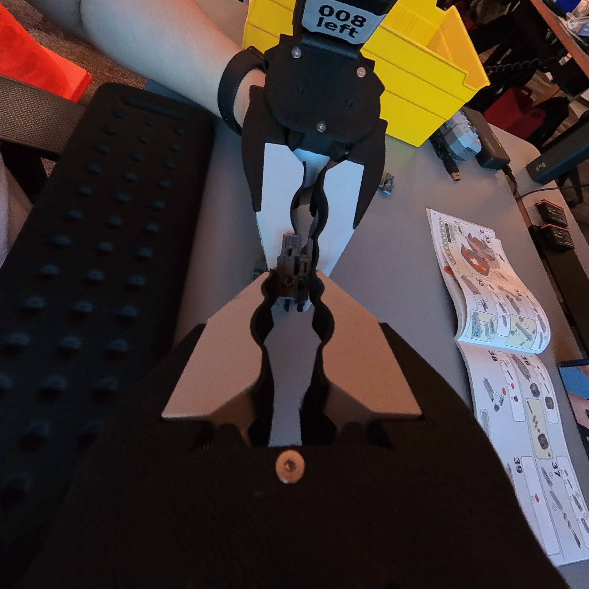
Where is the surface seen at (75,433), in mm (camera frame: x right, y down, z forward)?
(-112, 71, 126)

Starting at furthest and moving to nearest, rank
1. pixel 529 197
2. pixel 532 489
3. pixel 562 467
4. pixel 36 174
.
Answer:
pixel 529 197 → pixel 36 174 → pixel 562 467 → pixel 532 489

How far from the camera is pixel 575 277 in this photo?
0.408m

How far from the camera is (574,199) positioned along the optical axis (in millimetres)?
2471

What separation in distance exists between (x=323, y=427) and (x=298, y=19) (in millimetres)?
259

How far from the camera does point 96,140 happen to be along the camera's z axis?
0.191 metres

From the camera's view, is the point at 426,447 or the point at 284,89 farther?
the point at 284,89

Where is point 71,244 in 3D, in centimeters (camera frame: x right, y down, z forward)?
(-14.3, -3.2, 15.8)

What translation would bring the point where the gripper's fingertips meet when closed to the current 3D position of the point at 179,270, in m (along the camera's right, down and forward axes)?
(-0.083, -0.004, 0.029)

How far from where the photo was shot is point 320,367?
0.077 metres

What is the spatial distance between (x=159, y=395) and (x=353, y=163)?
0.527 ft

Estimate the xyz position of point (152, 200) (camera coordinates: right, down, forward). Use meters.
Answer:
(-0.109, -0.071, 0.188)

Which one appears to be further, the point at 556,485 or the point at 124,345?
the point at 556,485

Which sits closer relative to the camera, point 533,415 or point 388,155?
point 533,415

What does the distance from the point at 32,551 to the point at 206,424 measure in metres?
0.129

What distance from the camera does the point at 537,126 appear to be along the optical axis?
2.176m

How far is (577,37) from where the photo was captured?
1482 mm

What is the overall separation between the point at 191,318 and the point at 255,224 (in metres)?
0.107

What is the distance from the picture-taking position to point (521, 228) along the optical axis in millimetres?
408

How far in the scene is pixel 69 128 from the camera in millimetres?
301

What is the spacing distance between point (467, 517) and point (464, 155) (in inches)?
20.06

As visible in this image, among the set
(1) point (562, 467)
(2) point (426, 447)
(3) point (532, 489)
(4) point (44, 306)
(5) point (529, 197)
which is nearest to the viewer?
(2) point (426, 447)

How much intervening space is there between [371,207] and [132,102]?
26.0 centimetres

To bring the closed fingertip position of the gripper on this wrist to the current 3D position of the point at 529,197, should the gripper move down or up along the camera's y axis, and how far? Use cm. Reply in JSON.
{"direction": "up", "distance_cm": 17.0}

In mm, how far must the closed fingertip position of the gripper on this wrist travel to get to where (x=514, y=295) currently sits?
307

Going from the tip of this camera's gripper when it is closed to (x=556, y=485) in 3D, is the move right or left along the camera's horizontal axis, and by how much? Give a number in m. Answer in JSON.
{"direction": "right", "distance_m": 0.253}

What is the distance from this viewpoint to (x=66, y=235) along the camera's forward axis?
15.9 cm
